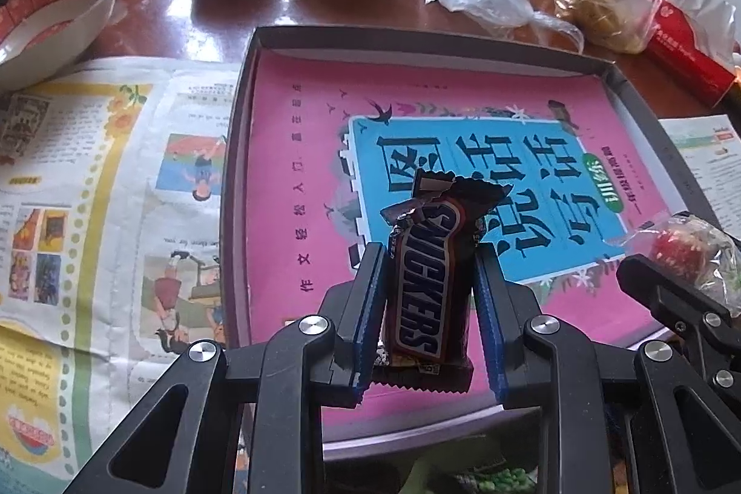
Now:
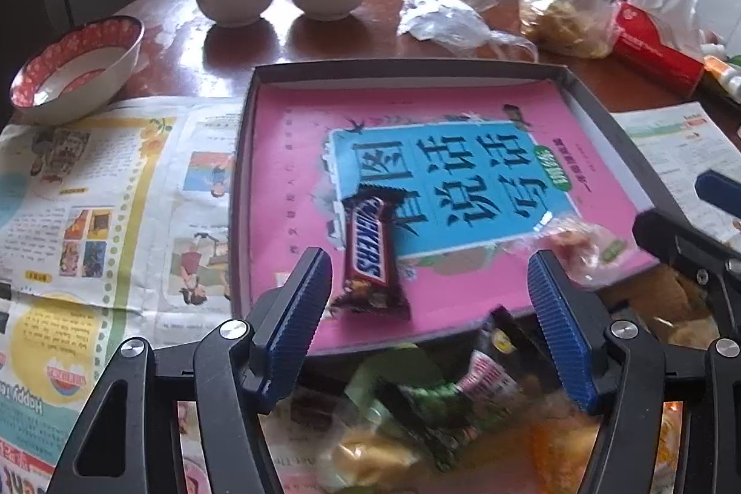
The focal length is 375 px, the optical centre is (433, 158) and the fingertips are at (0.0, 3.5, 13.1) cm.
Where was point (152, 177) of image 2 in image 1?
[119, 166]
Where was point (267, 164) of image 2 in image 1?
[268, 160]
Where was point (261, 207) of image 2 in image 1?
[261, 221]
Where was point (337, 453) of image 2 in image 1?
out of view
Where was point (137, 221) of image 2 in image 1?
[99, 229]
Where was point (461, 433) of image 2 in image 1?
out of view
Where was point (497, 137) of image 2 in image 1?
[545, 140]
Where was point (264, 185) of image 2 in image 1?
[265, 189]
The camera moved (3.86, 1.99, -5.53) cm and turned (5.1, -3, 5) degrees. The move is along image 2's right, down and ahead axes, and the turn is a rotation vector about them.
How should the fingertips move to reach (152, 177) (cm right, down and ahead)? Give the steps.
Same point in image 1: (119, 166)
Lens distortion: too large to triangulate
Estimated depth: about 21.6 cm
Right of the camera: about -20.4 cm
Down from the camera: about 1.4 cm
Offset = (right, down, depth) - fingertips = (-20.4, 1.4, 21.6) - (0.0, 3.5, 13.1) = (-20.4, -2.1, 8.5) cm
Would closing now pinch that exact spot? no
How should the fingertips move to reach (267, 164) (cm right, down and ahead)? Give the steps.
Same point in image 1: (268, 160)
Lens distortion: small
With the camera's turn undone = (268, 160) rotated by (-5.1, 3, -5) degrees = (292, 206)
Shift in y = 206 - 164 = 42 px
Pixels from centre = 206 - 158 = 48 px
Depth = (focal length * move down - pixels from centre * move ahead) / shift = (375 * 1.99 - 48 * (-5.53)) / 42 = (746.25 - (-265.44)) / 42 = 1011.69 / 42 = 24.1 cm
Right of the camera: about -11.4 cm
Down from the camera: about 0.5 cm
Offset = (right, down, depth) - fingertips = (-11.4, 0.5, 24.1) - (0.0, 3.5, 13.1) = (-11.4, -3.0, 11.0) cm
Would closing now pinch that exact spot? no
